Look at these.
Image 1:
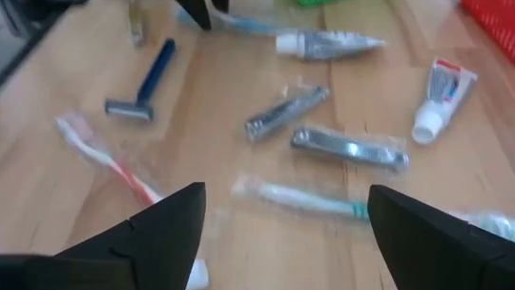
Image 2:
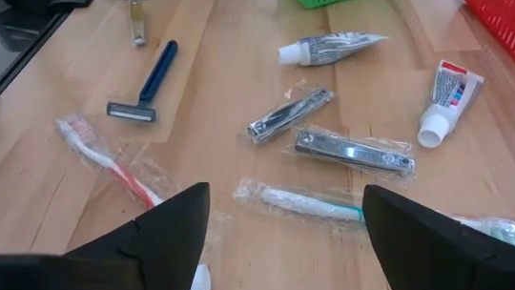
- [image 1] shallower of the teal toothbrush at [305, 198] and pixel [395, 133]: teal toothbrush at [305, 198]
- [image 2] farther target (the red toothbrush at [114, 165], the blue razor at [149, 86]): blue razor
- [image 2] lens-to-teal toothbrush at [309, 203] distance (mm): 192
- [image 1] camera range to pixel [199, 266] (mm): 174
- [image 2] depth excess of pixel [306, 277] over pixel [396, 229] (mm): 89
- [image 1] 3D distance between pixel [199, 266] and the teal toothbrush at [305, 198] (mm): 75
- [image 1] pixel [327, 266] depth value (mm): 176
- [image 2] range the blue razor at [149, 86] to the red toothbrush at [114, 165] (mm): 86
